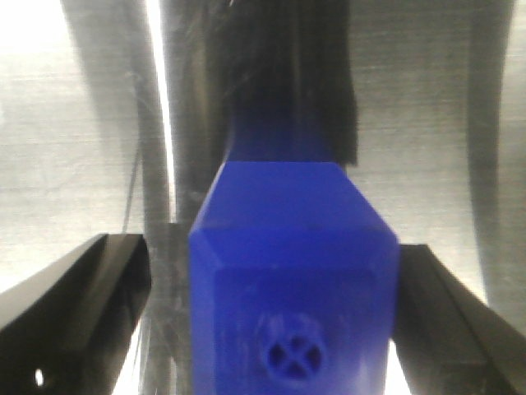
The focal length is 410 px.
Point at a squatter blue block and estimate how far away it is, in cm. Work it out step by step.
Location: (294, 257)
Edges: (191, 278), (395, 278)
Span in the image = 395 - 191 = 204 px
Physical span ≈ 4.4 cm
Distance = focal length × physical span / span in the image = 410 × 4.4 / 204 = 8.8 cm
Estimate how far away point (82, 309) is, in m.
0.084
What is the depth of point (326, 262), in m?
0.081
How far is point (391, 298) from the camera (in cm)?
8.6
